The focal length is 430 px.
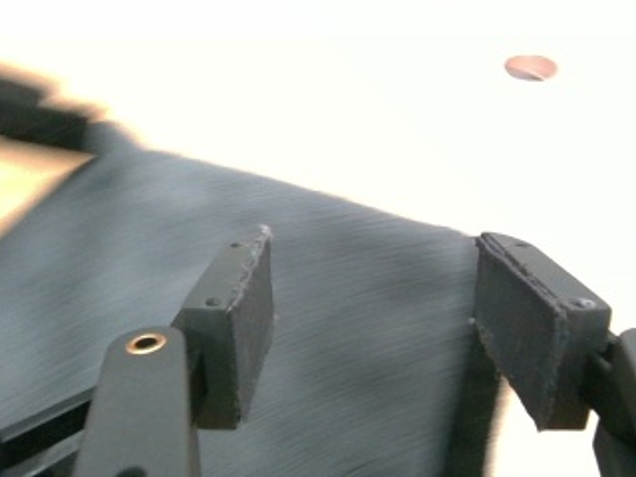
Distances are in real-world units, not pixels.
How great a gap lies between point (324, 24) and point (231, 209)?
0.689ft

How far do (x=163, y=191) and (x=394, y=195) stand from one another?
106 mm

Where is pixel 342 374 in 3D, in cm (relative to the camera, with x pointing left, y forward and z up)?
(-0.7, 12.7, -4.0)

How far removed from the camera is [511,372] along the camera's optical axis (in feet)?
0.274

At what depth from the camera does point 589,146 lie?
0.233m

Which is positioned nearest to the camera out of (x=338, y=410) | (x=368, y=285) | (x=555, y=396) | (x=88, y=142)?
(x=555, y=396)

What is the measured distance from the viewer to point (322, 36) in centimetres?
31.3

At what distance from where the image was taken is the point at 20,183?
0.715 ft

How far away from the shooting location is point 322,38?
0.312m

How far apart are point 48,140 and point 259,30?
0.198m

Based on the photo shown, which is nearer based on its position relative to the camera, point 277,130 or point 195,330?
point 195,330

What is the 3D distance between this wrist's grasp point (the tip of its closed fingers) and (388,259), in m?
0.049

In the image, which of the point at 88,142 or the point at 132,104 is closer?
the point at 88,142

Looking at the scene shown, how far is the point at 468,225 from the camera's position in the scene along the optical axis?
0.197 meters

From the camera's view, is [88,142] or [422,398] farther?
[88,142]

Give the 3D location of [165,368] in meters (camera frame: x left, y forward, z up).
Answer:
(0.021, 0.061, -0.018)

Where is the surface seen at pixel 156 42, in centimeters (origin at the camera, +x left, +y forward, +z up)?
(11.3, 30.7, 13.7)

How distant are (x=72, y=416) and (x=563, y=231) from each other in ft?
0.654

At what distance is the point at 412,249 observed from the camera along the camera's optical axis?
0.160m

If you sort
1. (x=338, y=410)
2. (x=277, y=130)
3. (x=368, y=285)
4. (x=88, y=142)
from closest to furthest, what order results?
(x=338, y=410) → (x=368, y=285) → (x=88, y=142) → (x=277, y=130)

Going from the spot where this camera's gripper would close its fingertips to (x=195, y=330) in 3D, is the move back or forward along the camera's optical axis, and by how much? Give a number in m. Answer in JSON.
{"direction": "back", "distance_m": 0.041}

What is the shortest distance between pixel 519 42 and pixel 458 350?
27.1cm

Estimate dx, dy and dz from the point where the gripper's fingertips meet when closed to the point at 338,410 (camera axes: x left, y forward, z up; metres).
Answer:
(0.009, 0.006, -0.040)

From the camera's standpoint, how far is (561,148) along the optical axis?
0.231 m

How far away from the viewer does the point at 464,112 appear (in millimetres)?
253

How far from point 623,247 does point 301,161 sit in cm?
15.7

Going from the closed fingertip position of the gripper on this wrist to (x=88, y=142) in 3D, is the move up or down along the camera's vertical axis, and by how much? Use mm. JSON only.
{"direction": "up", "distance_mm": 47}
